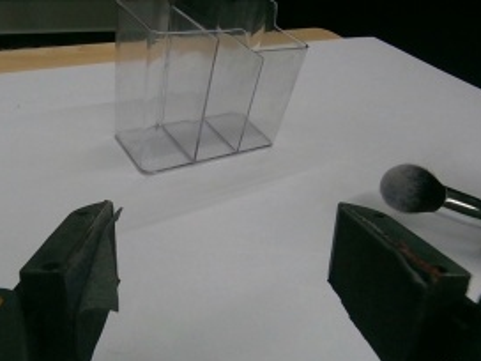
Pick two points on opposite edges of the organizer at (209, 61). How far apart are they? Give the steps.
True size ≈ 13.1 cm
Edge pixels: (117, 86), (292, 86)
Apparent size = 292 − 117 = 175 px
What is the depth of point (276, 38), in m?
0.30
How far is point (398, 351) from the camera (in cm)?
7.4
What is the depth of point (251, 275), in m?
0.23
